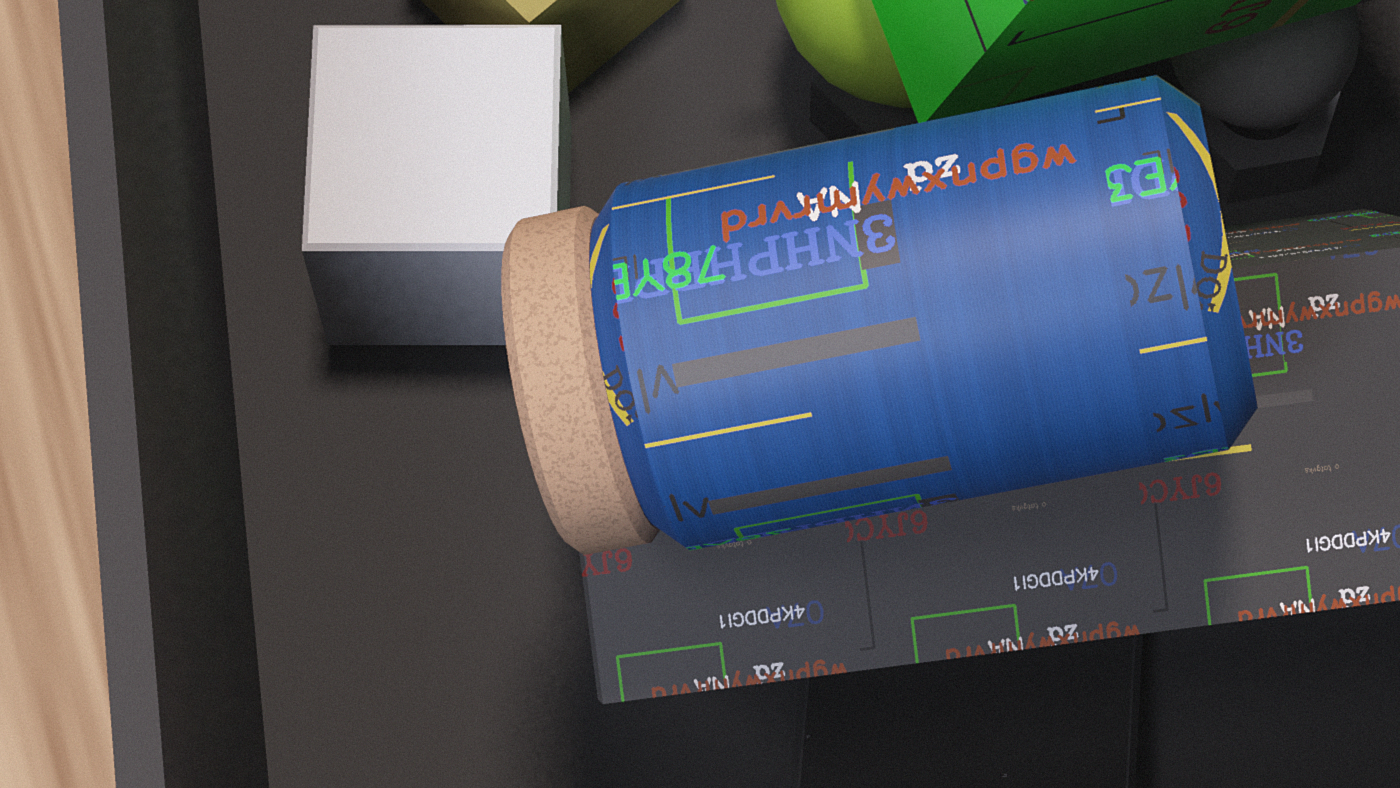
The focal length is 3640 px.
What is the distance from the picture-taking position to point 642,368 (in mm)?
587

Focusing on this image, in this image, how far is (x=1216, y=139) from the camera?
774 millimetres

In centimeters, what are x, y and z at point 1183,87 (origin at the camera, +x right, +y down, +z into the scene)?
(10.4, -6.6, 77.9)

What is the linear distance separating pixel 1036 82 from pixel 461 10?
0.146 metres

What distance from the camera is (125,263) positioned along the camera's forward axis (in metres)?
0.604

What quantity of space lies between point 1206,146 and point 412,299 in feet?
0.720

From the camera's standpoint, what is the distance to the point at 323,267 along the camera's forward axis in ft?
2.422

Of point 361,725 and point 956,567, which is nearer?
point 956,567

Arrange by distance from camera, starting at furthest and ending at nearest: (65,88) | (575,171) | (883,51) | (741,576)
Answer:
(575,171) > (883,51) > (741,576) > (65,88)

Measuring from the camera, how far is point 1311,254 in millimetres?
663

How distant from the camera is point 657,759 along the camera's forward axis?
74.2 cm

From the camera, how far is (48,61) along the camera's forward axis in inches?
31.77

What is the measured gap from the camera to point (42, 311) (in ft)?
2.573

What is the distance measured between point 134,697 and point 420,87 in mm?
205

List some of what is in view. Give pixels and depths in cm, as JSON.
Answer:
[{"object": "jar", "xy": [880, 323], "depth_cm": 58.1}]

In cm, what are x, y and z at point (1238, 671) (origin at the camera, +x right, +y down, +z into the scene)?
(11.1, 5.7, 74.7)

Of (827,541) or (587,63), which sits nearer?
(827,541)

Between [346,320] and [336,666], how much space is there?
0.239 feet
